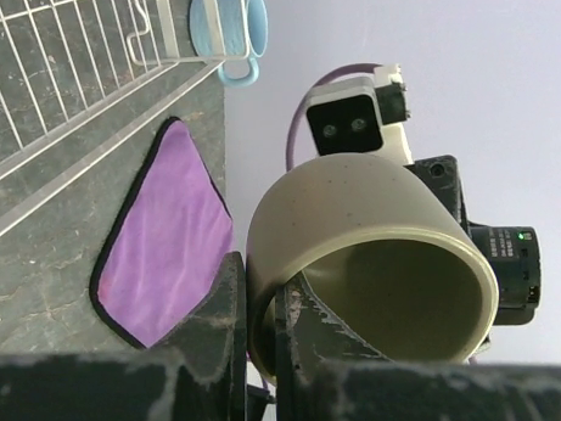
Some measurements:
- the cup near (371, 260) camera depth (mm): 169
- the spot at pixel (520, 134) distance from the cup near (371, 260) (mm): 667
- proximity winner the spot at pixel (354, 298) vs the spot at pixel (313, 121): spot at pixel (354, 298)
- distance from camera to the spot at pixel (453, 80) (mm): 739
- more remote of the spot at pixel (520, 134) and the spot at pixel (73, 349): spot at pixel (520, 134)
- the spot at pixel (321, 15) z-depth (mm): 773
